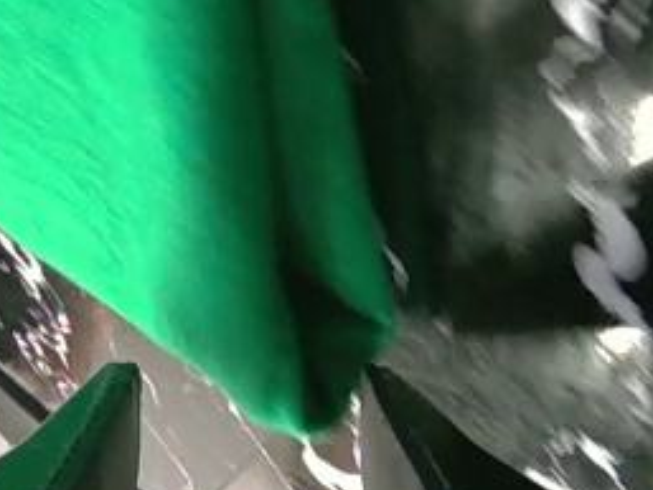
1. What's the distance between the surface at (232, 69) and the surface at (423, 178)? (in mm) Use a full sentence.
The distance from the surface at (232, 69) to the surface at (423, 178) is 31 mm.
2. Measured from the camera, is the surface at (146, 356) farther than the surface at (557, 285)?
Yes
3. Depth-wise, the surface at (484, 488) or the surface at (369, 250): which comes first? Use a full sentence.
In the depth comparison of the surface at (484, 488) and the surface at (369, 250), the closer one is the surface at (484, 488).
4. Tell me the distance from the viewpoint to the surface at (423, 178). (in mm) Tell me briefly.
The surface at (423, 178) sits 124 mm from the camera.
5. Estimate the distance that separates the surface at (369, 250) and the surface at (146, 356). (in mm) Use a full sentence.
Measured in 3D, the distance from the surface at (369, 250) to the surface at (146, 356) is 152 mm.
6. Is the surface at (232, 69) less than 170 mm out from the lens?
Yes
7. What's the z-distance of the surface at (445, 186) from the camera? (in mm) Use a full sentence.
The photo places the surface at (445, 186) at a depth of 122 mm.
